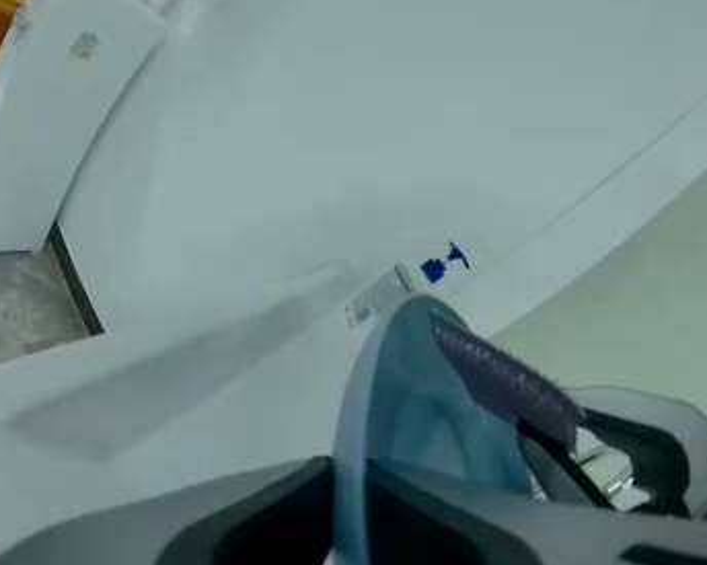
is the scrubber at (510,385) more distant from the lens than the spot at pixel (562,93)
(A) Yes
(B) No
B

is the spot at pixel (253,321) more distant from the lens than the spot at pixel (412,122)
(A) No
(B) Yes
A

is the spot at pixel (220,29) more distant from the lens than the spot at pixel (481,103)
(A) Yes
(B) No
A

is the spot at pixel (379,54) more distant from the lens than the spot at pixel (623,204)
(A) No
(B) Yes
B

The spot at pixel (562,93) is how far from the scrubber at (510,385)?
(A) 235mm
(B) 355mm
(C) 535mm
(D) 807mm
C

